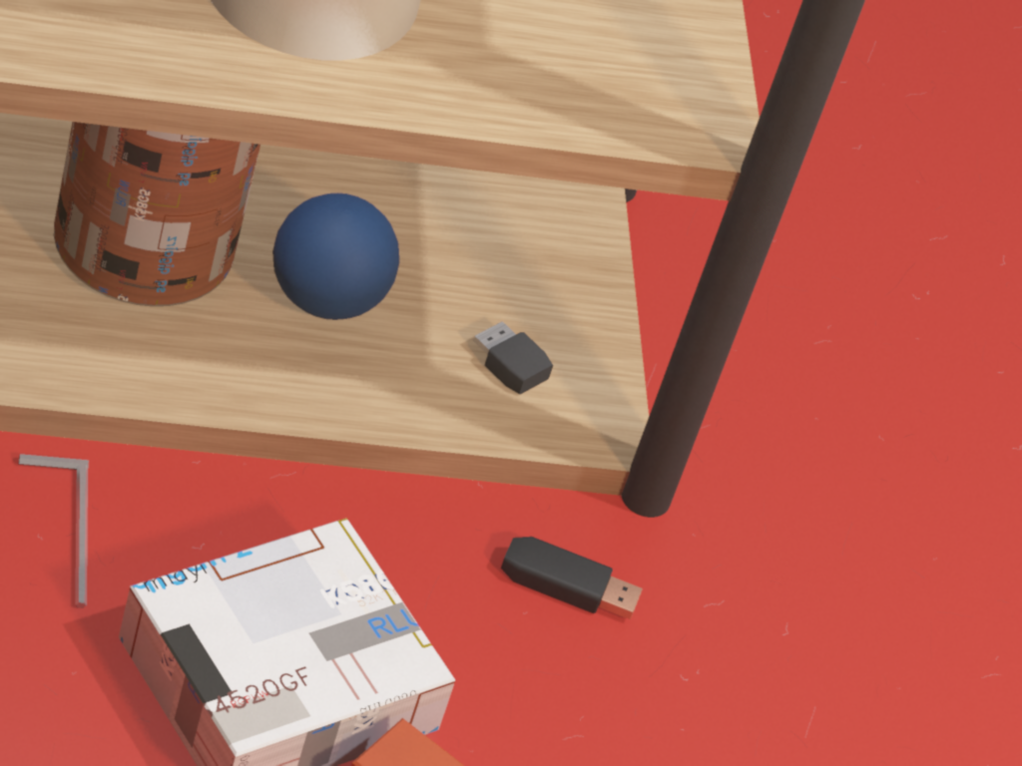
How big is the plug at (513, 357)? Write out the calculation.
Physical span ≈ 2.9 cm
Endpoints: (486, 330), (539, 383)
Span in pixels = sqrt((539 - 486)^2 + (383 - 330)^2) = 75 px
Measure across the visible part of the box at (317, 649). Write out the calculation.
Physical span ≈ 8.9 cm
Endpoints: (156, 700), (413, 619)
Span in pixels = sqrt((413 - 156)^2 + (700 - 619)^2) = 269 px
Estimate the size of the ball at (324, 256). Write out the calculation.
Physical span ≈ 4.4 cm
Endpoints: (274, 261), (398, 251)
Span in pixels = sqrt((398 - 274)^2 + (261 - 251)^2) = 124 px
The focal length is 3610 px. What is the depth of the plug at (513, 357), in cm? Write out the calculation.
Distance from the camera = focal length * physical span / span in pixels = 3610 * 2.9 / 75 = 139.6 cm
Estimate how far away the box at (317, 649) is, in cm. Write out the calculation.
Distance from the camera = focal length * physical span / span in pixels = 3610 * 8.9 / 269 = 119.4 cm
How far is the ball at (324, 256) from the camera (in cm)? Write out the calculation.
Distance from the camera = focal length * physical span / span in pixels = 3610 * 4.4 / 124 = 128.1 cm
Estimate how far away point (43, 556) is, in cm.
122.2
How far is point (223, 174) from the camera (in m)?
1.25
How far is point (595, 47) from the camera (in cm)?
120.7
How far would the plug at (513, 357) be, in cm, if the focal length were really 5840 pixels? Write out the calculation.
Distance from the camera = focal length * physical span / span in pixels = 5840 * 2.9 / 75 = 225.8 cm
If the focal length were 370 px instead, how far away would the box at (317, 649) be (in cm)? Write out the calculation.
Distance from the camera = focal length * physical span / span in pixels = 370 * 8.9 / 269 = 12.2 cm
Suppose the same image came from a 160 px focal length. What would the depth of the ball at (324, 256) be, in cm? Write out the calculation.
Distance from the camera = focal length * physical span / span in pixels = 160 * 4.4 / 124 = 5.7 cm
